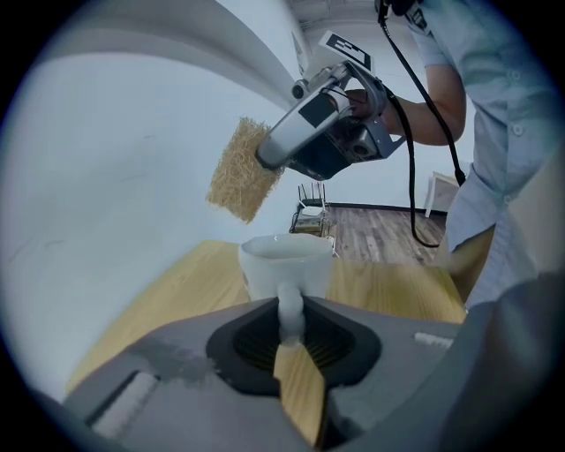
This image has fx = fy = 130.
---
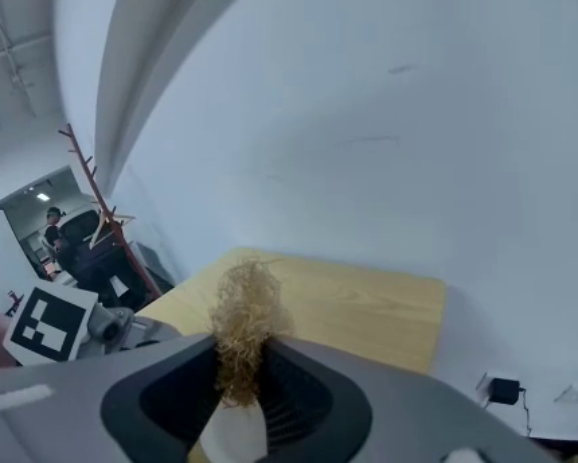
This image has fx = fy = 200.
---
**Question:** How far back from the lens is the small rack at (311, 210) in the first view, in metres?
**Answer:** The camera is separated from the small rack at (311, 210) in the first view by 1.28 meters.

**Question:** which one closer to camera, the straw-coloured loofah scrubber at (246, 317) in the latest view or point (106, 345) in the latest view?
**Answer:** When the straw-coloured loofah scrubber at (246, 317) in the latest view and point (106, 345) in the latest view are compared by distance to the camera, the closer is the straw-coloured loofah scrubber at (246, 317) in the latest view.

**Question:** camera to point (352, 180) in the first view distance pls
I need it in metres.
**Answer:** Judging by eye, point (352, 180) in the first view is 1.90 meters from the camera.

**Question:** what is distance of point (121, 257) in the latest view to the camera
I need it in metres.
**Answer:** The z-distance from the camera to point (121, 257) in the latest view is 1.16 meters.

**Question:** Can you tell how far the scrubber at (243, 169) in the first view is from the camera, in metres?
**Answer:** The distance between the lens and the scrubber at (243, 169) in the first view is 0.10 meters.

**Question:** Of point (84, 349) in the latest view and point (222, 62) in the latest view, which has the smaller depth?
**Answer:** Comparing point (84, 349) in the latest view with point (222, 62) in the latest view, the nearer to the camera is point (84, 349) in the latest view.

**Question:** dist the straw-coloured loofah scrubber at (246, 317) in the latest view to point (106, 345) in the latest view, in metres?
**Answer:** The straw-coloured loofah scrubber at (246, 317) in the latest view and point (106, 345) in the latest view are 0.15 meters apart.

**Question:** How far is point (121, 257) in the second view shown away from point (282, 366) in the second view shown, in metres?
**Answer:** Taking depth into account, point (121, 257) in the second view shown and point (282, 366) in the second view shown are 1.63 meters apart.

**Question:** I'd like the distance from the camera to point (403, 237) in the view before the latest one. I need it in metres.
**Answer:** The distance from the camera to point (403, 237) in the view before the latest one is 1.24 meters.

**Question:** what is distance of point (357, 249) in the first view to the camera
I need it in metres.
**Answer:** Looking through the camera, point (357, 249) in the first view is about 1.24 meters away.

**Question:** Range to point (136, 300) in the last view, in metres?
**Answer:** The camera is separated from point (136, 300) in the last view by 1.21 meters.

